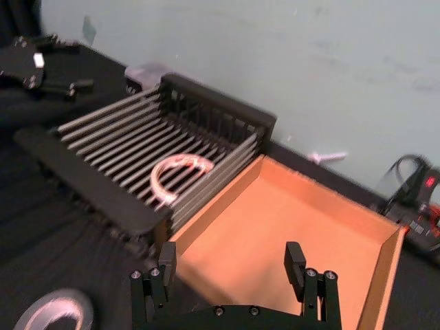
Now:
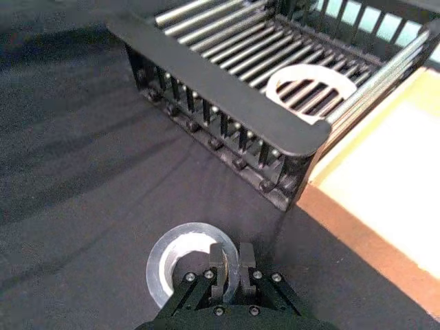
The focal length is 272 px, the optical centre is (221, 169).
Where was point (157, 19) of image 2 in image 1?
[60, 128]
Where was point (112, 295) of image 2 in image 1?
out of view
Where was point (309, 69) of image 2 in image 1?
[186, 158]
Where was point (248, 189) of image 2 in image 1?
[130, 257]
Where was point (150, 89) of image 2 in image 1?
[55, 179]
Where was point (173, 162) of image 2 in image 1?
[69, 241]
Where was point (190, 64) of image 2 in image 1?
[75, 168]
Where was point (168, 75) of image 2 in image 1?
hidden
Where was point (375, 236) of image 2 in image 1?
[210, 283]
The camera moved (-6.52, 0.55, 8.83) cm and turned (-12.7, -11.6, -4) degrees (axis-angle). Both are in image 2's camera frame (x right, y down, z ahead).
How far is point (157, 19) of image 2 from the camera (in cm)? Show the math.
In image 1: (60, 128)
Lens distortion: small
Corrected for the turn = (60, 128) rotated by (12.7, 11.6, 4) degrees = (125, 61)
Shift in y = 61 - 19 = 42 px
Pixels from centre = 61 - 169 = -108 px
Depth = (focal length * move down - pixels from centre * move ahead) / shift = (272 * 0.55 - (-108) * 8.83) / 42 = (149.6 - (-953.64)) / 42 = 1103.24 / 42 = 26.3 cm
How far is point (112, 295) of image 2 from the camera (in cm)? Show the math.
In image 1: out of view, so can't triangulate
Depth: about 18.8 cm
